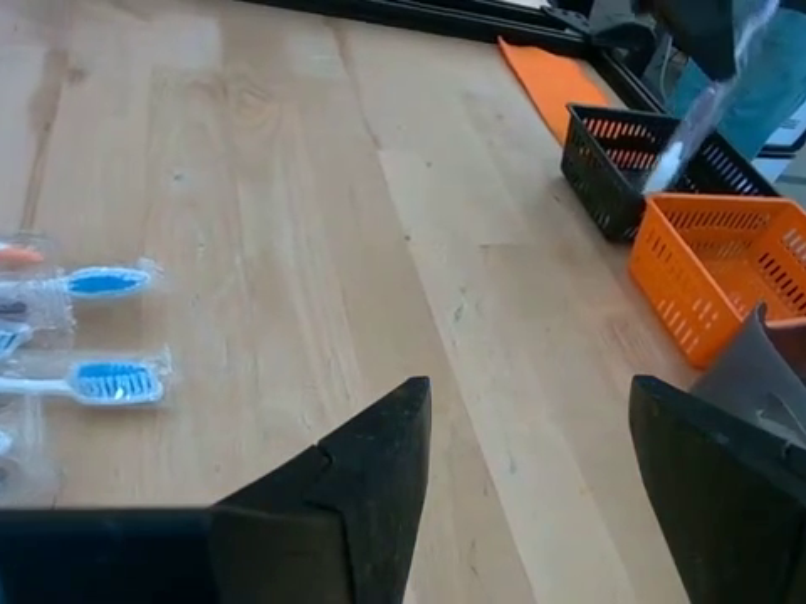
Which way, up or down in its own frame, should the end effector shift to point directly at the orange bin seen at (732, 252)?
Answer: down
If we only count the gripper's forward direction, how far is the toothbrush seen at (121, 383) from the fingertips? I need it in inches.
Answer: 3.4
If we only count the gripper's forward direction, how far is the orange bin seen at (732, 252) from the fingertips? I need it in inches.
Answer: 12.4
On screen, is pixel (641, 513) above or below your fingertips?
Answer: below
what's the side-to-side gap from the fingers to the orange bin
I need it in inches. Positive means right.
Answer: 7.5
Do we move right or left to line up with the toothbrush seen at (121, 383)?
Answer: left
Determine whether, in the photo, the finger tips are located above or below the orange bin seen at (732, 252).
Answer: below
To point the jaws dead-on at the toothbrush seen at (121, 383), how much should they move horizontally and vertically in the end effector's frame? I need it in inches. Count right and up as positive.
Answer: (-5.8, -1.8)
